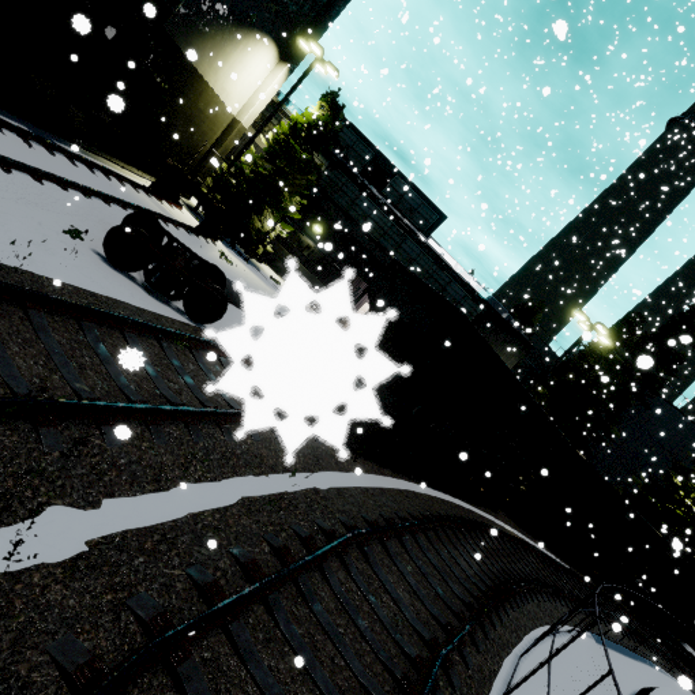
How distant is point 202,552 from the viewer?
4766 millimetres

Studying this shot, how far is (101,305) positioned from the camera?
7.54 meters

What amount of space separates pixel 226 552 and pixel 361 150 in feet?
96.2

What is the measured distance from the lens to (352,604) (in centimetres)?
592

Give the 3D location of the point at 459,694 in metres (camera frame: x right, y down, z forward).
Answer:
(1.64, 5.08, 6.24)

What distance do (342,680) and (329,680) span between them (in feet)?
0.98

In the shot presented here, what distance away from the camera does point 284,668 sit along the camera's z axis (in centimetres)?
433

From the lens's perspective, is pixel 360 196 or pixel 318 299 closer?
pixel 318 299

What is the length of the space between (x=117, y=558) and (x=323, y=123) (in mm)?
22949

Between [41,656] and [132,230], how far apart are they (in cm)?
830

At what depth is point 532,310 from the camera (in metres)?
42.4

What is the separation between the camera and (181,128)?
67.8ft

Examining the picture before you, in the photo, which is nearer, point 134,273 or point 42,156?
point 134,273

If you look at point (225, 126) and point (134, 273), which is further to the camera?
point (225, 126)

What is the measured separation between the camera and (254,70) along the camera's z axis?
21.9 meters

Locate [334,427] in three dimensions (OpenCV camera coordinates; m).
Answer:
(-0.01, 0.04, 0.22)

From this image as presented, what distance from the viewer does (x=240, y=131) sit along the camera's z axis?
2407cm

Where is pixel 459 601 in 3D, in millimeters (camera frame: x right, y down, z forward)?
(2272, 5151, 8677)

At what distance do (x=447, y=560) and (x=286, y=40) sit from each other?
24289 mm

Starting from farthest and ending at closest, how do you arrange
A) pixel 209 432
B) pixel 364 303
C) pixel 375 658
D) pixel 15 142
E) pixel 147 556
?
pixel 364 303 → pixel 15 142 → pixel 209 432 → pixel 375 658 → pixel 147 556

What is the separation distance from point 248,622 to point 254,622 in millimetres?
75

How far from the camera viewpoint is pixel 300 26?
22.3m

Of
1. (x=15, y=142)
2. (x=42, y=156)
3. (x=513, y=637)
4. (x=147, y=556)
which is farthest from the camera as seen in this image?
(x=42, y=156)
